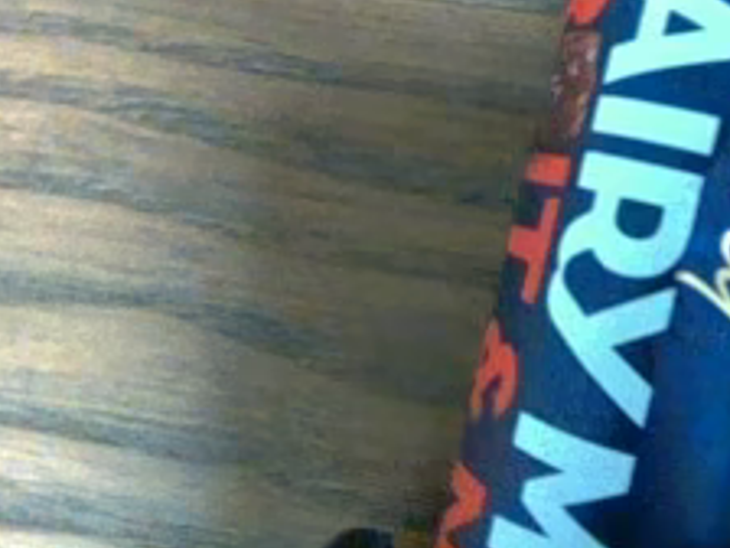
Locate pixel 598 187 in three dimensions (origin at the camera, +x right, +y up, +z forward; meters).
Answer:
(0.016, 0.006, 0.072)

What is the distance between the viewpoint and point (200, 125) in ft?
0.359

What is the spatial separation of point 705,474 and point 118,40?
0.238ft

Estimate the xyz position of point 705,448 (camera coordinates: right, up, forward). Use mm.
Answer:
(24, -12, 72)

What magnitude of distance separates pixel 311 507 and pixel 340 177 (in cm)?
3.3

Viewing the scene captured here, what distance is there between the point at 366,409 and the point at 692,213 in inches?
1.81

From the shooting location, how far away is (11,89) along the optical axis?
0.377ft

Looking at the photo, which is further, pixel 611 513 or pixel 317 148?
pixel 317 148

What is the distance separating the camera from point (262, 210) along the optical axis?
10.8 centimetres

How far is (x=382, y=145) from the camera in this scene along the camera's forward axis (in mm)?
104

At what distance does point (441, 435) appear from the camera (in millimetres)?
104

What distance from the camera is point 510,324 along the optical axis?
0.258 feet

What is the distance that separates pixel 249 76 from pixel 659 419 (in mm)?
57

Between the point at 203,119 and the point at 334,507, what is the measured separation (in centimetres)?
4.0

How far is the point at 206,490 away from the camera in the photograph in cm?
11.1

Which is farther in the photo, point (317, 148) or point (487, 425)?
point (317, 148)

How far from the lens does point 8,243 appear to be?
0.116 meters

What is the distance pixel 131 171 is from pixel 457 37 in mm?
36

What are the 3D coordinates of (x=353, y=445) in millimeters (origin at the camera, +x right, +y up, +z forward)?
(-1, -17, 107)

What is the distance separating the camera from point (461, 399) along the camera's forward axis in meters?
0.103
